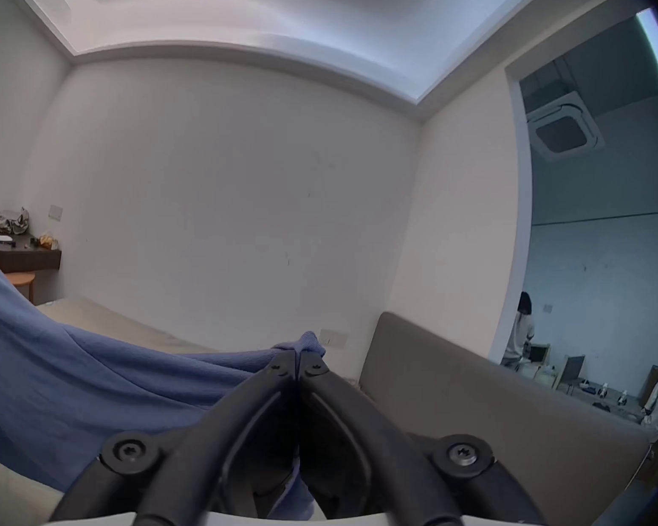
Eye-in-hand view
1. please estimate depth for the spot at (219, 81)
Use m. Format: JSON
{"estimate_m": 1.186}
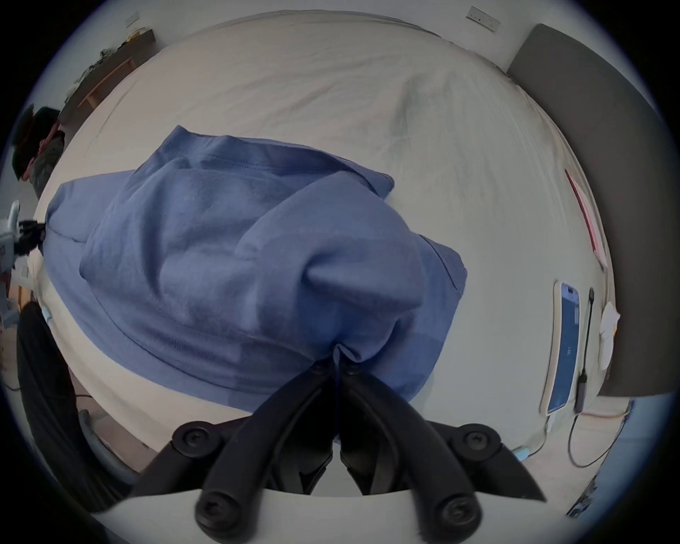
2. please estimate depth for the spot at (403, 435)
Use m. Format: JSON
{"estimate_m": 0.048}
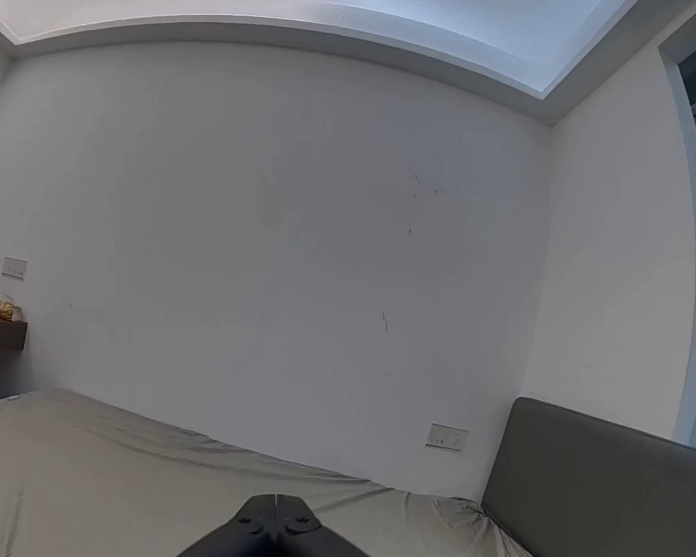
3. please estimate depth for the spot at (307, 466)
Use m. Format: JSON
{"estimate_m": 1.331}
